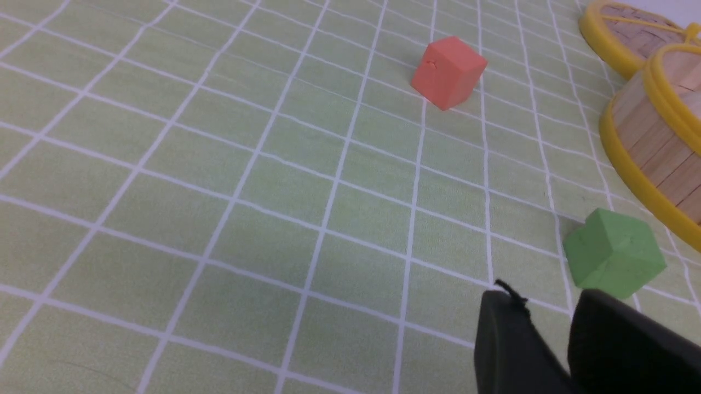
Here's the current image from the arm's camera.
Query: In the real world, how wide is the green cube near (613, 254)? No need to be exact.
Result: 6 centimeters or so.
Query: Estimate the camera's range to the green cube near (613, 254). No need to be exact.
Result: I'd say 28 centimeters.
